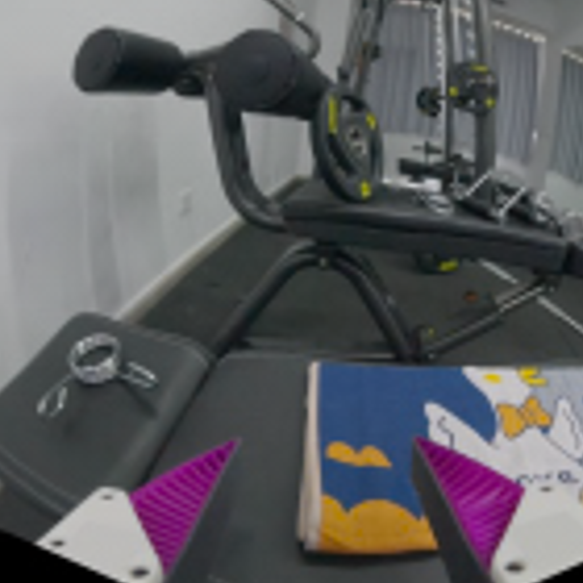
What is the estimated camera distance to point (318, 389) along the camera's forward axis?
322 millimetres

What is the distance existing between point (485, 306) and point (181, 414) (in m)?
0.857

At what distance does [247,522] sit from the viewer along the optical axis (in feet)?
0.694

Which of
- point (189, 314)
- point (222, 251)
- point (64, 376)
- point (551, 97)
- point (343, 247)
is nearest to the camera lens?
point (64, 376)

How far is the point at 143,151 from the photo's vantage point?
1.189m

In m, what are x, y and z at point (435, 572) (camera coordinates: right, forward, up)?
(0.088, 0.169, -0.183)

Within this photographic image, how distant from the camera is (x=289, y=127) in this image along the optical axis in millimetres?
3087

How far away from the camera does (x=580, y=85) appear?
309.9cm

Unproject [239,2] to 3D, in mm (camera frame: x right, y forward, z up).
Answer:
(-327, 1448, 1536)

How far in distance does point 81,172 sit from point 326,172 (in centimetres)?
73.4

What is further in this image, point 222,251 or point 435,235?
point 222,251

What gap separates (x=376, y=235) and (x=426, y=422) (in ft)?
1.526

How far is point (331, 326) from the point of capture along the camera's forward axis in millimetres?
1452

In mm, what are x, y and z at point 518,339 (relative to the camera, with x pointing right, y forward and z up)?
(1030, 1424, -212)

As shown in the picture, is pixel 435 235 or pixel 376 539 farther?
pixel 435 235

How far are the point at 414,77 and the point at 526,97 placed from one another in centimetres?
156.5

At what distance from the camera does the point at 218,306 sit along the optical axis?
1.498m

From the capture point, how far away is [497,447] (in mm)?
253

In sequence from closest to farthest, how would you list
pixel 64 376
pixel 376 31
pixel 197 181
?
pixel 64 376, pixel 197 181, pixel 376 31

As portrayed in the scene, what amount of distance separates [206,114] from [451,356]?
60.88 inches

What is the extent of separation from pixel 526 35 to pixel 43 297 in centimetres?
544.3

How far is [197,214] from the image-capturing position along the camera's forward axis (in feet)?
5.820
